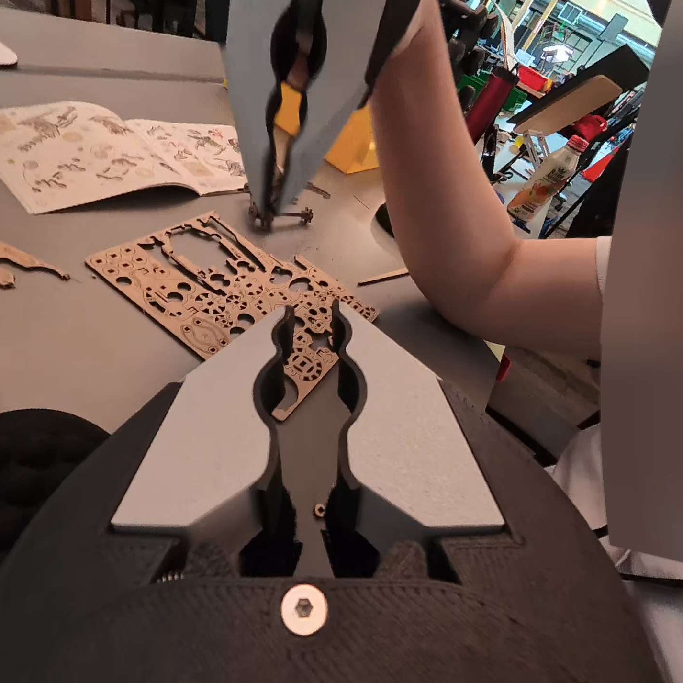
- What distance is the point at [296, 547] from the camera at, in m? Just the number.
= 0.198
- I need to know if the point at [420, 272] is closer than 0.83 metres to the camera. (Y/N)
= Y
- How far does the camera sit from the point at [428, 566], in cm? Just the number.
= 6.5
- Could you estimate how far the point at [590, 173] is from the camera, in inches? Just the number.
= 137.9
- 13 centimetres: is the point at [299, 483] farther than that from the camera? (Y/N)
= Y
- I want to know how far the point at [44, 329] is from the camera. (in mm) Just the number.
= 214
